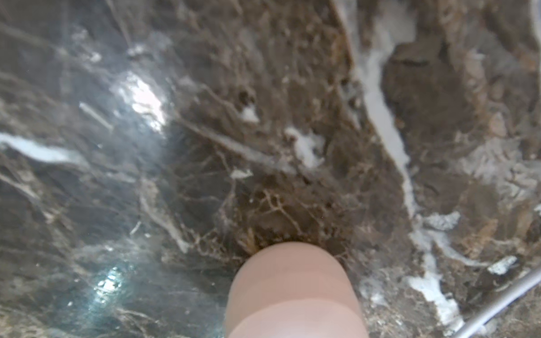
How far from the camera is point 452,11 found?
66 mm

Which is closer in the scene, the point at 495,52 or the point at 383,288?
the point at 495,52

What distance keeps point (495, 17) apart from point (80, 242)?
12.0cm

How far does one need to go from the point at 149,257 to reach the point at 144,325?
31 mm

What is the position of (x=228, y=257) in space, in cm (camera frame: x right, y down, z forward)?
(-1.3, 2.6, 9.5)

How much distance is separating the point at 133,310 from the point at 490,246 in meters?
0.127

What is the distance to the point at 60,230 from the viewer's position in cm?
8.8

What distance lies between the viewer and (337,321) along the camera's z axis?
76 mm

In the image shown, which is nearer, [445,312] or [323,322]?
[323,322]

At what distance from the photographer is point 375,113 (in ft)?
0.249

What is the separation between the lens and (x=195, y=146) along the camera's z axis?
0.256ft

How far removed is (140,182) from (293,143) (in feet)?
0.134

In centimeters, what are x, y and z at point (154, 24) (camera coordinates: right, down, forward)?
(-2.3, -2.7, 6.6)

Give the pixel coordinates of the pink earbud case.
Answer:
[295,330]

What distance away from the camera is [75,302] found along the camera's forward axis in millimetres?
101

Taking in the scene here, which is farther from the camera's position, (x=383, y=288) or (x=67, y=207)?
(x=383, y=288)

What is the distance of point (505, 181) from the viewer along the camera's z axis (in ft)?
0.288

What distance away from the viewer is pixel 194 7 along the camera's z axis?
0.064 meters
